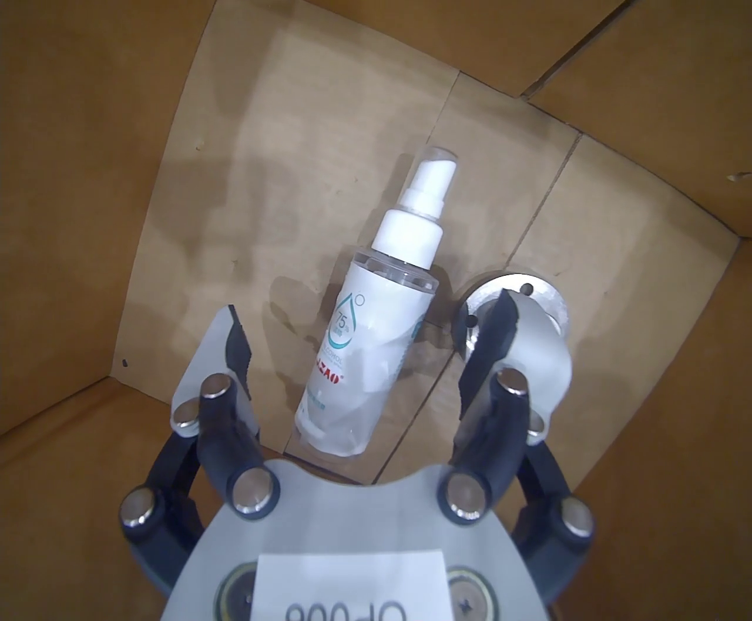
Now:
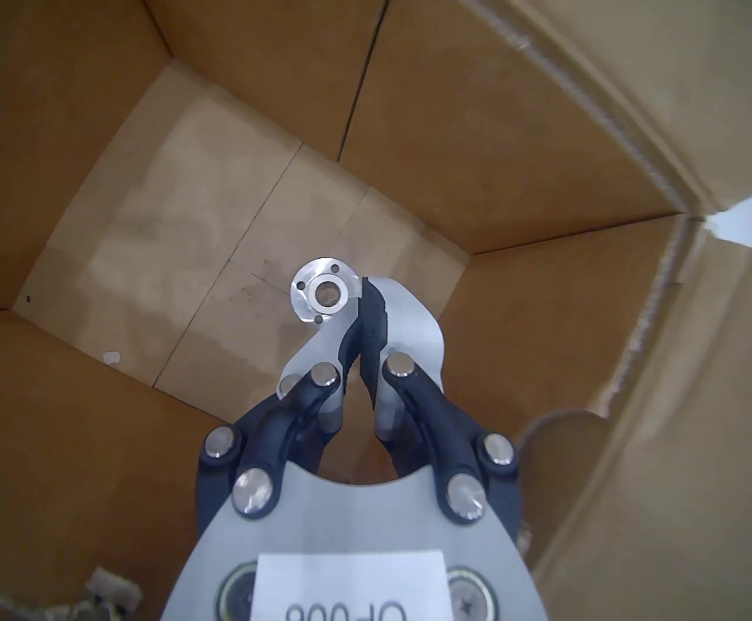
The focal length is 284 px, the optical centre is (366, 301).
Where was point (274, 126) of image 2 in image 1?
[407, 53]
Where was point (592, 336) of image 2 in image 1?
out of view
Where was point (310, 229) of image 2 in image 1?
[479, 228]
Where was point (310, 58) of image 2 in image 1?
out of view
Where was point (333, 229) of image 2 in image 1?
[517, 223]
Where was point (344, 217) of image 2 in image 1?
[535, 200]
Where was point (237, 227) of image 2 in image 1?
[367, 240]
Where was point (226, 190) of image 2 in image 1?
[344, 184]
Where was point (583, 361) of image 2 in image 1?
out of view
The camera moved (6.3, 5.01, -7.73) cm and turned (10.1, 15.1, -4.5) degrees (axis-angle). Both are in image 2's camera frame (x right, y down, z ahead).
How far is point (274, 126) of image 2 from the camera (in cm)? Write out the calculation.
Match in image 1: (407, 53)
Lens distortion: too large to triangulate
Estimated depth ≈ 21.5 cm
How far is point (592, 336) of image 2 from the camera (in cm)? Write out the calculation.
Match in image 1: out of view, so can't triangulate
Estimated depth ≈ 11.5 cm
